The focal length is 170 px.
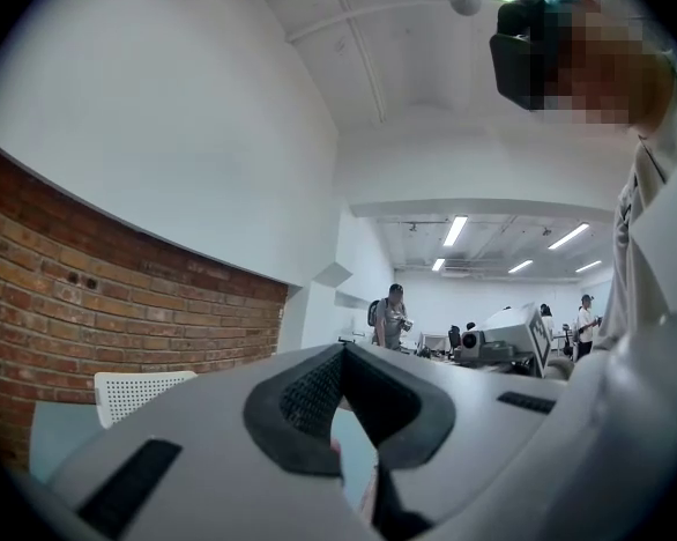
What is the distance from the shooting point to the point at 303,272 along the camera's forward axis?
48.10 inches

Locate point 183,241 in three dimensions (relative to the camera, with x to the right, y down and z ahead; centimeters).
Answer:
(-56.1, -9.8, 50.7)

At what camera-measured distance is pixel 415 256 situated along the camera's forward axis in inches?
204.64

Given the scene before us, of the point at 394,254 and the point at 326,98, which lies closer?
the point at 326,98

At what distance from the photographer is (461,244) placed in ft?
13.931

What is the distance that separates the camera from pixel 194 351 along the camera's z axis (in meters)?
0.651

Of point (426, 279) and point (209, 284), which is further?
point (426, 279)

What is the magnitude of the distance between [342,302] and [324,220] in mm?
1418

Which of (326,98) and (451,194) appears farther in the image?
(326,98)

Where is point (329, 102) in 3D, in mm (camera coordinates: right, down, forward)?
(-103, -1701, 1327)

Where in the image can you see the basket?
[142, 390]

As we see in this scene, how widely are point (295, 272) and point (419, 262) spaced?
554.6 cm

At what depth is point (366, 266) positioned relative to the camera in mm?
2865

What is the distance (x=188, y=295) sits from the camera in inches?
25.31

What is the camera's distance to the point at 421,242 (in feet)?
13.954

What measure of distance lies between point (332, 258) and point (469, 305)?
6458 millimetres

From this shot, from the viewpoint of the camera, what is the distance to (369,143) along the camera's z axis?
151.2 cm

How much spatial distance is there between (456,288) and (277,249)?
22.018 feet
